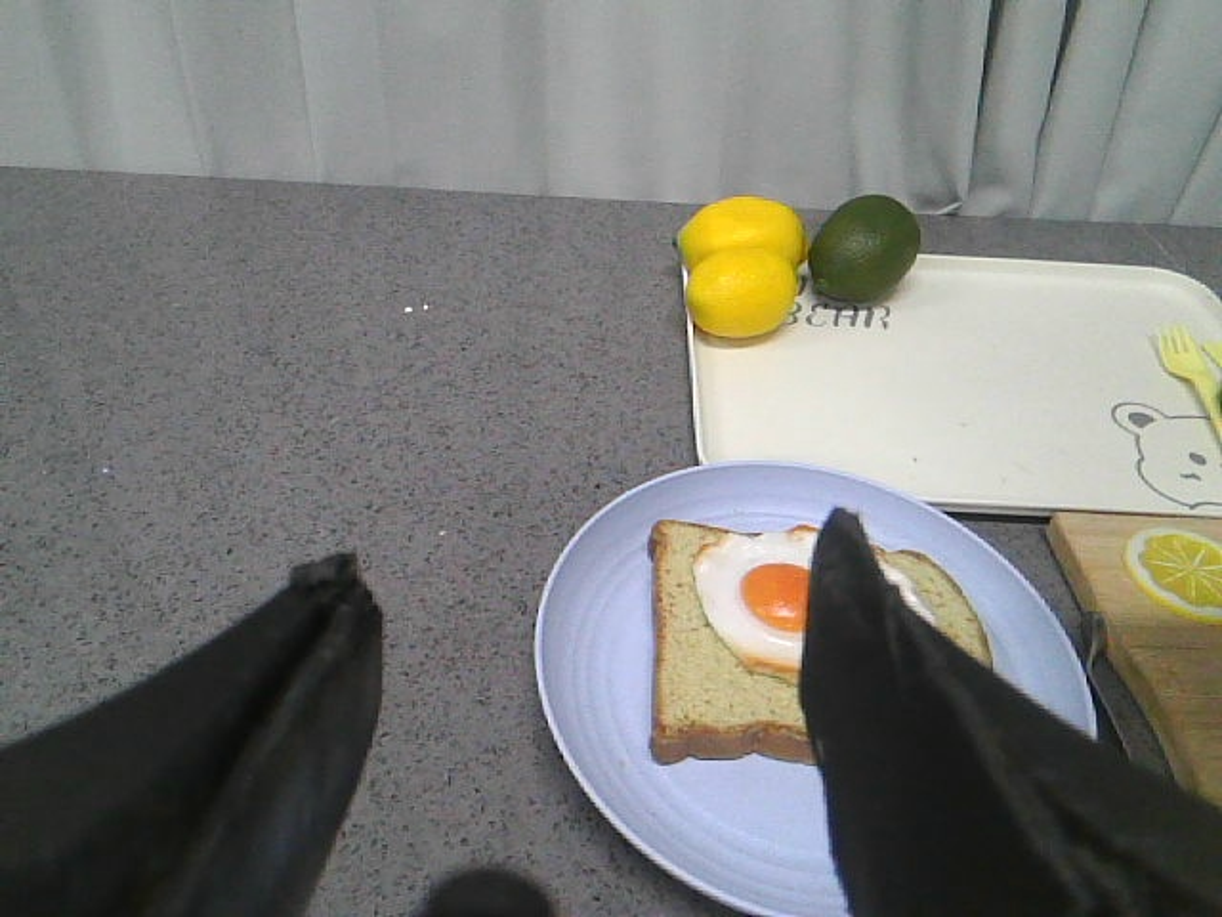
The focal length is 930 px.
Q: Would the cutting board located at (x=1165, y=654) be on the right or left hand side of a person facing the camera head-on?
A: Left.
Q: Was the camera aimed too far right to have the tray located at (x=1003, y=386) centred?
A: No.
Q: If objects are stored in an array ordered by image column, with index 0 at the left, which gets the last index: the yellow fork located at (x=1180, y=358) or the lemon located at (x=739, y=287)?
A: The yellow fork.
